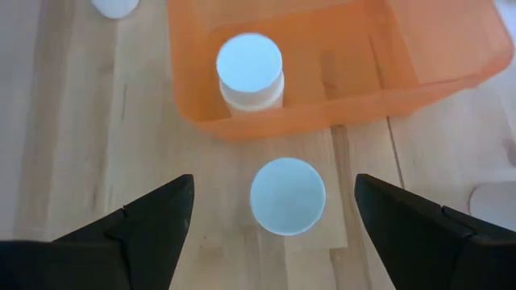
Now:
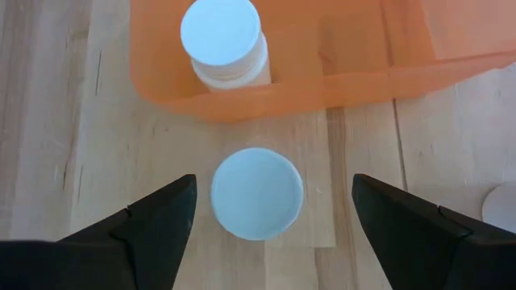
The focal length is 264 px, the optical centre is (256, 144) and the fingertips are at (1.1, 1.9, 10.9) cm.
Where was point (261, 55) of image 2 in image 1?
[281, 85]
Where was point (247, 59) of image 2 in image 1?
[271, 87]
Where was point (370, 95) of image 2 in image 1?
[368, 113]
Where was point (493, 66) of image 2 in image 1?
[465, 86]
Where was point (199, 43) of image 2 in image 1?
[233, 74]
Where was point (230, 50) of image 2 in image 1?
[258, 79]
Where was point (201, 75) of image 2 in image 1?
[230, 101]
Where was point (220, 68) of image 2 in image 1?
[250, 94]
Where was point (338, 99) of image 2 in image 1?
[342, 117]
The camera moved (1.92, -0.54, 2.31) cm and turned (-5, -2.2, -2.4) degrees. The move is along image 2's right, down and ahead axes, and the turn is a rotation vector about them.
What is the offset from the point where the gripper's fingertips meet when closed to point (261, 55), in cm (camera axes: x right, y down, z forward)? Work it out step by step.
Same point in image 1: (281, 85)
Lens distortion: small
Corrected for the turn = (281, 85) rotated by (5, 2.2, 2.4) degrees = (295, 61)
Disparity in x = 295 − 261 = 34 px
Pixels from centre = 295 − 256 = 39 px
Depth = (focal length × move right − pixels from centre × move ahead) / disparity = (264 × 1.92 − 39 × 2.31) / 34 = (506.88 − 90.09) / 34 = 416.79 / 34 = 12.3 cm
Right of the camera = (x − centre x) × depth / focal length = (261 − 256) × 12.3 / 264 = 0.2 cm
Down from the camera = (y − centre y) × depth / focal length = (55 − 144) × 12.3 / 264 = -4.1 cm
Offset = (right, down, depth) − fingertips = (0.2, -4.1, 12.3) − (1.1, 1.9, 10.9) = (-0.9, -6.0, 1.4) cm
Would the fingertips close on that exact spot? no
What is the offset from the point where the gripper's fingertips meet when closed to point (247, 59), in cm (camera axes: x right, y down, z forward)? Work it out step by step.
Same point in image 1: (271, 87)
Lens distortion: small
Corrected for the turn = (271, 87) rotated by (5, 2.2, 2.4) degrees = (285, 63)
Disparity in x = 285 − 247 = 38 px
Pixels from centre = 285 − 256 = 29 px
Depth = (focal length × move right − pixels from centre × move ahead) / disparity = (264 × 1.92 − 29 × 2.31) / 38 = (506.88 − 66.99) / 38 = 439.89 / 38 = 11.6 cm
Right of the camera = (x − centre x) × depth / focal length = (247 − 256) × 11.6 / 264 = -0.4 cm
Down from the camera = (y − centre y) × depth / focal length = (59 − 144) × 11.6 / 264 = -3.7 cm
Offset = (right, down, depth) − fingertips = (-0.4, -3.7, 11.6) − (1.1, 1.9, 10.9) = (-1.5, -5.6, 0.7) cm
Would the fingertips close on that exact spot? no
